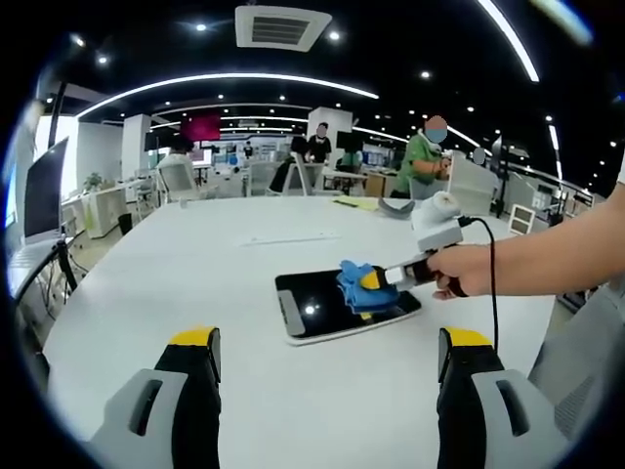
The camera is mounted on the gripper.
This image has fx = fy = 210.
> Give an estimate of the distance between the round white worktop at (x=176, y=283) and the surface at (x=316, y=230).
44.1 cm.
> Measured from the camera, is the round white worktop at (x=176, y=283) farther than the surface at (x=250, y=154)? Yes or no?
No.
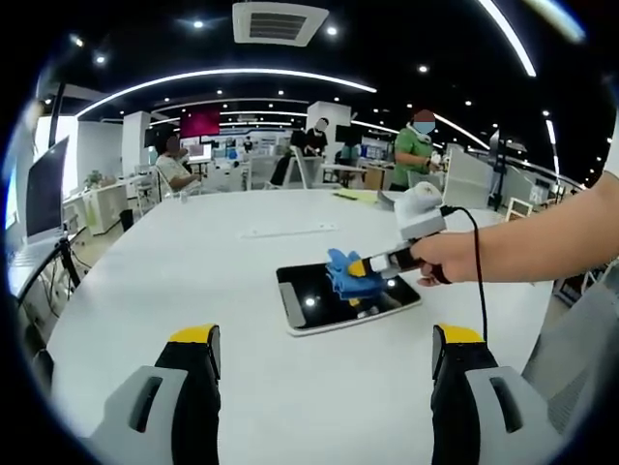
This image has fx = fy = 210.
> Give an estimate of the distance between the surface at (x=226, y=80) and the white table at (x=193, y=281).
537.6 cm.
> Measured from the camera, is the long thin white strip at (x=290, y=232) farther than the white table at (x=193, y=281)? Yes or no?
Yes.
